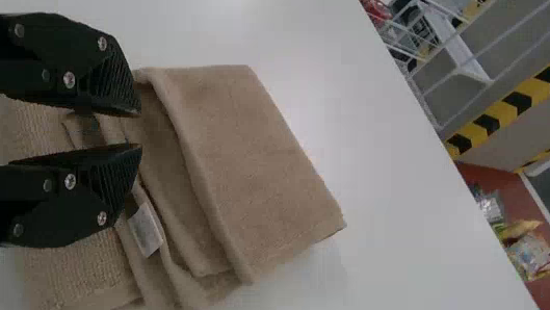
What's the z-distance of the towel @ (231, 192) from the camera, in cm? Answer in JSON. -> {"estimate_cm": 28.5}
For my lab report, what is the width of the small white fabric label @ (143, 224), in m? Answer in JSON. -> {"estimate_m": 0.017}
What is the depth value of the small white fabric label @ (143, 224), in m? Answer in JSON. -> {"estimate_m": 0.254}
